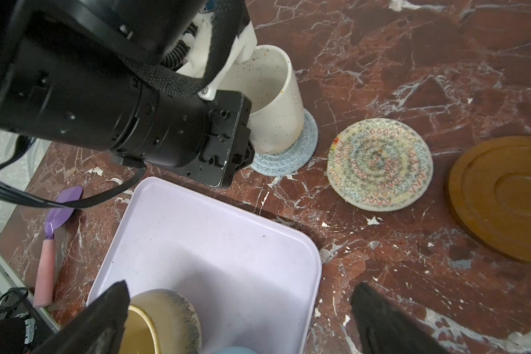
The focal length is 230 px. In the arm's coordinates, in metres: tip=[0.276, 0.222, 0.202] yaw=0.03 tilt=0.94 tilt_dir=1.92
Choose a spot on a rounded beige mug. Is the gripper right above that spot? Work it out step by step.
Rounded beige mug: pixel (270, 127)
Where the gripper would land: (302, 277)
Gap right in the image ≈ -0.003 m
Gap up in the image ≈ 0.132 m
Image right, in the arm's axes = (cos(yaw), sin(yaw)) = (cos(0.03), sin(0.03)) = (1.000, 0.030)
Image up, in the arm's axes = (-sin(yaw), cos(yaw)) = (-0.030, 1.000)
Move = gap right · image right + gap up · image up = -0.003 · (1.000, 0.030) + 0.132 · (-0.030, 1.000) = (-0.007, 0.132) m
Target = tip + move = (0.276, 0.222) + (-0.007, 0.132) = (0.269, 0.354) m
Length of the move = √((-0.007)² + 0.132²) = 0.132 m
Lined up (within 0.02 m)? 0.132 ≥ 0.02, so no
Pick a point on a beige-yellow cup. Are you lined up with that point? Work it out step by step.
Beige-yellow cup: pixel (161, 337)
Where the gripper would land: (302, 277)
Gap right in the image ≈ -0.120 m
Gap up in the image ≈ -0.045 m
Image right, in the arm's axes = (cos(yaw), sin(yaw)) = (cos(0.03), sin(0.03)) = (1.000, 0.030)
Image up, in the arm's axes = (-sin(yaw), cos(yaw)) = (-0.030, 1.000)
Move = gap right · image right + gap up · image up = -0.120 · (1.000, 0.030) + (-0.045) · (-0.030, 1.000) = (-0.119, -0.049) m
Target = tip + move = (0.276, 0.222) + (-0.119, -0.049) = (0.157, 0.173) m
Length of the move = √((-0.119)² + (-0.049)²) = 0.129 m
Lined up (within 0.02 m)? 0.129 ≥ 0.02, so no
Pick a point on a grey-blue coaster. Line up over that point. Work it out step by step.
Grey-blue coaster: pixel (282, 164)
Where the gripper would land: (302, 277)
Gap right in the image ≈ -0.010 m
Gap up in the image ≈ 0.128 m
Image right, in the arm's axes = (cos(yaw), sin(yaw)) = (cos(0.03), sin(0.03)) = (1.000, 0.030)
Image up, in the arm's axes = (-sin(yaw), cos(yaw)) = (-0.030, 1.000)
Move = gap right · image right + gap up · image up = -0.010 · (1.000, 0.030) + 0.128 · (-0.030, 1.000) = (-0.014, 0.128) m
Target = tip + move = (0.276, 0.222) + (-0.014, 0.128) = (0.262, 0.350) m
Length of the move = √((-0.014)² + 0.128²) = 0.129 m
Already lined up (within 0.02 m)? 0.129 ≥ 0.02, so no
